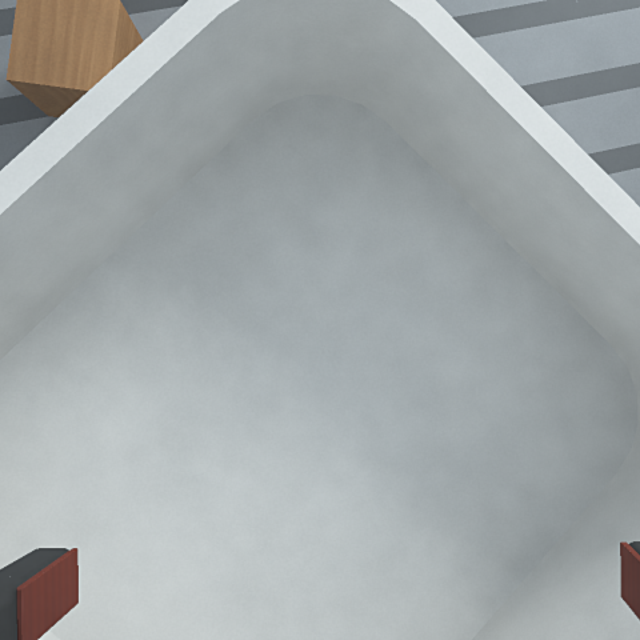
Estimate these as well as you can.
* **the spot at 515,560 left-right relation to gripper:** right
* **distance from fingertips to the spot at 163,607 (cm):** 14.0
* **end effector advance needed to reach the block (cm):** 8.2
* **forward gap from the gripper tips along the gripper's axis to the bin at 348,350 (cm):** 11.6
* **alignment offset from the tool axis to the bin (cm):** 0.9 to the left; 3.8 up
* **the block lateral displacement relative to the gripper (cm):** 9.9 to the left
